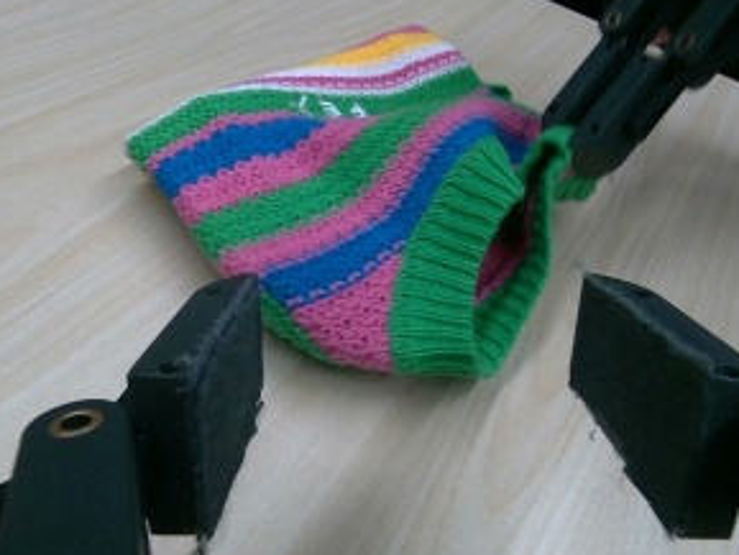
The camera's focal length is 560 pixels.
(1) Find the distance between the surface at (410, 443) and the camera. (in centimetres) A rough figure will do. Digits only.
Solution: 16
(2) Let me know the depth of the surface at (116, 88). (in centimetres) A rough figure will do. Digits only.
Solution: 24
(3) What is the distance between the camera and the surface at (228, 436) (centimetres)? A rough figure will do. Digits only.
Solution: 8
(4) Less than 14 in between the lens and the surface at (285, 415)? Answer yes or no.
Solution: Yes
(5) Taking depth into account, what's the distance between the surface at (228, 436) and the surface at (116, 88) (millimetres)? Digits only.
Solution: 214
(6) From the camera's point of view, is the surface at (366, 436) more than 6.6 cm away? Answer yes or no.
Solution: Yes
